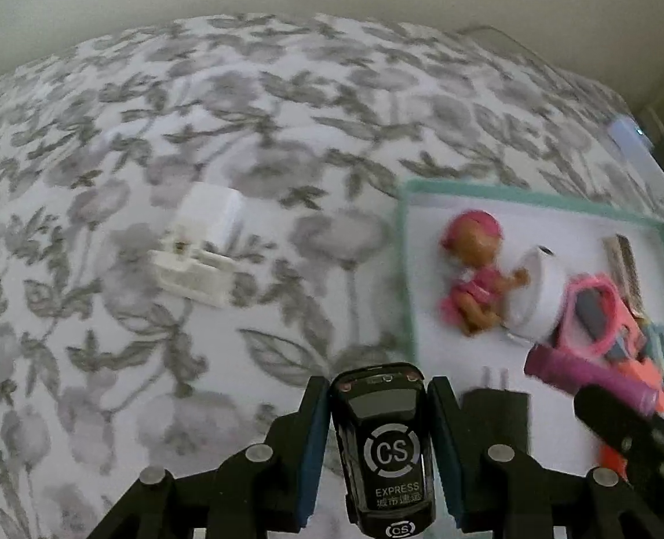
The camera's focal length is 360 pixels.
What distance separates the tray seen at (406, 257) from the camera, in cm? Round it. About 21 centimeters.
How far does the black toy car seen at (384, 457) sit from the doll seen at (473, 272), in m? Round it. About 0.14 meters.
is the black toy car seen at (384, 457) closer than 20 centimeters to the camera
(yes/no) Yes.
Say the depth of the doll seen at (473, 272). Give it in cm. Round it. About 20 centimeters.
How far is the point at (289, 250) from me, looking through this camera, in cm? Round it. About 24 centimeters.
